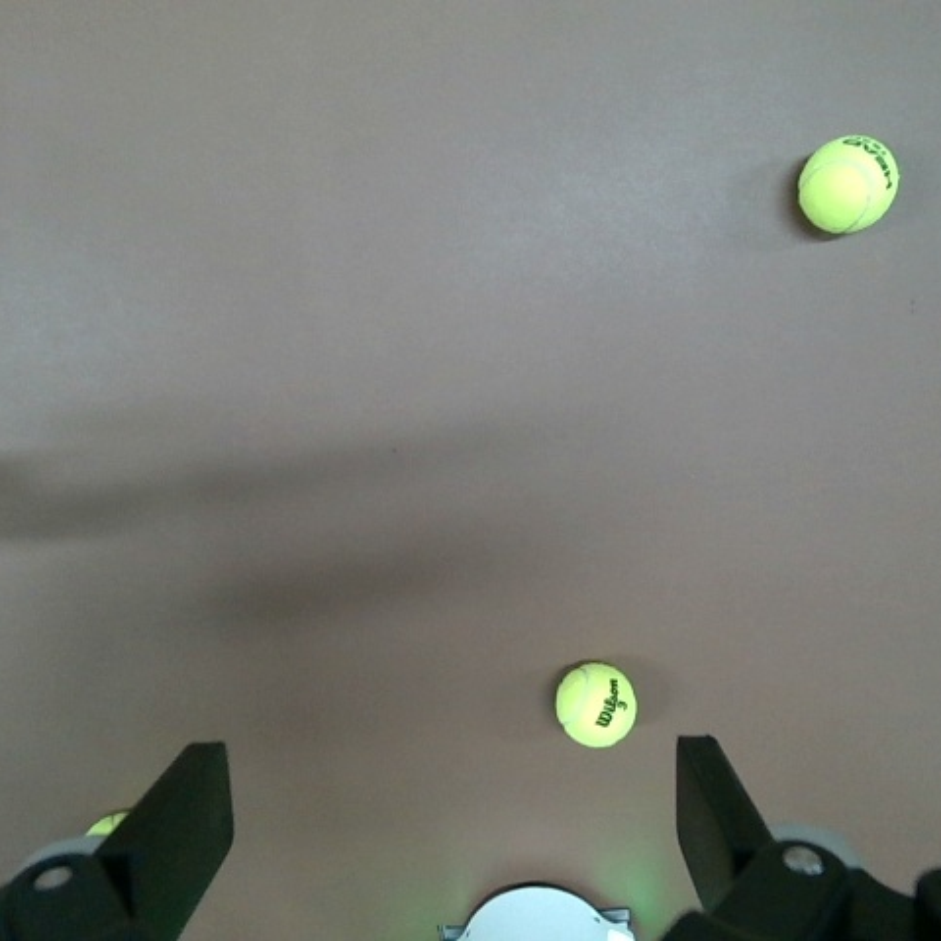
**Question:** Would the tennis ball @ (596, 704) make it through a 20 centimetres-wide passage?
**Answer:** Yep.

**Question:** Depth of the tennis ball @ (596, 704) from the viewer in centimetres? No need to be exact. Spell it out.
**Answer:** Sixty-two centimetres.

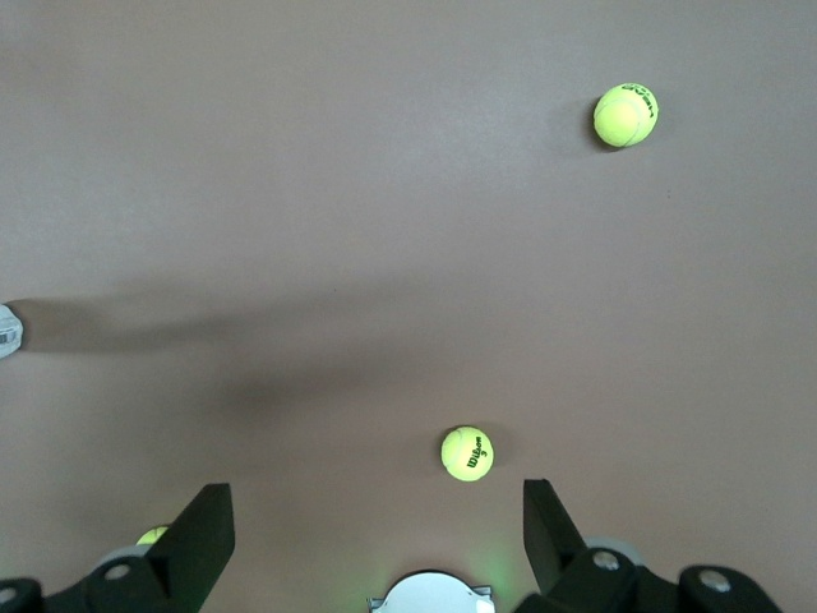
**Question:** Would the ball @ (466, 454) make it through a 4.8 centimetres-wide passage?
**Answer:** Nope.

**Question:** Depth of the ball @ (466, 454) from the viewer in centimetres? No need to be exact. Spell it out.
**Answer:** Sixty-three centimetres.

